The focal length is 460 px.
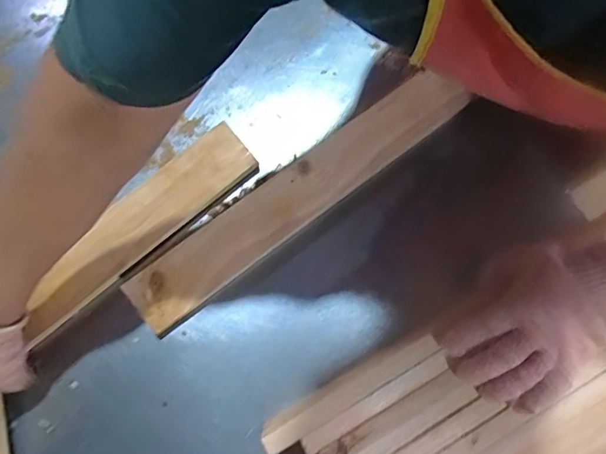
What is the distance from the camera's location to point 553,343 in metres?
0.409

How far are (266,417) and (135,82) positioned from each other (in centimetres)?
37.7

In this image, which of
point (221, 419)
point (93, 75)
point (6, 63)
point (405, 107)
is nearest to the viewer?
point (93, 75)

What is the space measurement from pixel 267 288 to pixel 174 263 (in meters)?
0.110

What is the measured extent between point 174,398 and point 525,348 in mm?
367

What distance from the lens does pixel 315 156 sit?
0.554 meters

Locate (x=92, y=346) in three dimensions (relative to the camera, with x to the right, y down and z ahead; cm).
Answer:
(-24.2, 13.8, 52.7)

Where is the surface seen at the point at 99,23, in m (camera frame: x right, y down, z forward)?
(-0.115, -0.115, 0.259)

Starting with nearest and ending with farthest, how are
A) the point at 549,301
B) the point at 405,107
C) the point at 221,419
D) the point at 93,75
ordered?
the point at 93,75 < the point at 549,301 < the point at 221,419 < the point at 405,107

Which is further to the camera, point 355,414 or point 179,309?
point 179,309

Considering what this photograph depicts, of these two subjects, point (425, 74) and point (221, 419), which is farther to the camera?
point (425, 74)

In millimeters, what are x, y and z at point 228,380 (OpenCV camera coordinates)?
(-83, 172, 514)

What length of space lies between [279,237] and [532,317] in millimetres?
272

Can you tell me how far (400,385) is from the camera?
1.446ft

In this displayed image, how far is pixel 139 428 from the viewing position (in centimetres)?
50.7

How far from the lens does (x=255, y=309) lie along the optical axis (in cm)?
52.9

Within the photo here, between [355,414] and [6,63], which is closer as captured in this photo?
[355,414]

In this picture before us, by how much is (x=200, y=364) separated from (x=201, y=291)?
83 mm

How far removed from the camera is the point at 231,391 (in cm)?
51.1

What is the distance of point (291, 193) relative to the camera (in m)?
0.539

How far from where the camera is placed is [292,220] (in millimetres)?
533

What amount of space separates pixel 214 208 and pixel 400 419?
12.27 inches

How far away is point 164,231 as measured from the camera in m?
0.540
